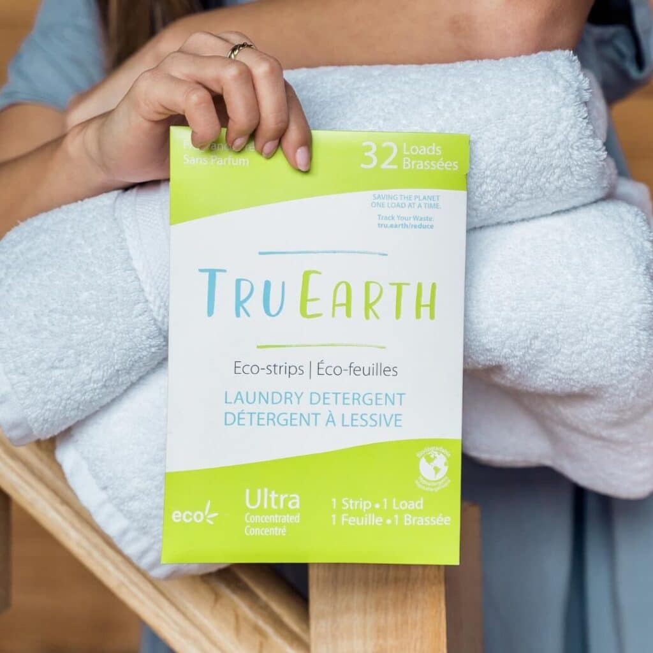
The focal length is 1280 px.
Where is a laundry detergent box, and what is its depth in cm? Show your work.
Pixel: (315, 352)
Edges: (302, 561), (331, 133)
Apparent span = sqrt((331 - 302)^2 + (561 - 133)^2) = 429 px
Real span ≈ 21.9 cm
Distance = focal length * real span / apparent span = 1280 * 21.9 / 429 = 65.3 cm
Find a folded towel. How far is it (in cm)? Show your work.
Pixel: (497, 116)
Edges: (286, 74), (613, 163)
Apparent span = sqrt((613 - 286)^2 + (163 - 74)^2) = 339 px
Real span ≈ 18.0 cm
Distance = focal length * real span / apparent span = 1280 * 18.0 / 339 = 68.0 cm
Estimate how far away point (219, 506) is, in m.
0.660
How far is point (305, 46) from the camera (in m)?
0.780
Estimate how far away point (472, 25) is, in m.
0.720
